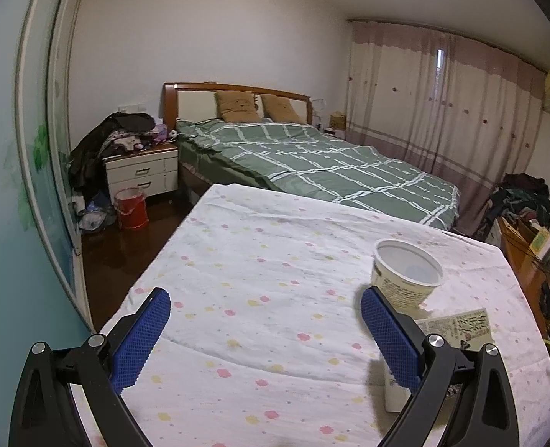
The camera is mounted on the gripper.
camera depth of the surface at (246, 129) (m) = 1.9
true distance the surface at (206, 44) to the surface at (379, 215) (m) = 2.3
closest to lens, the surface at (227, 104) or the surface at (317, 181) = surface at (317, 181)
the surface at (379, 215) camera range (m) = 0.4
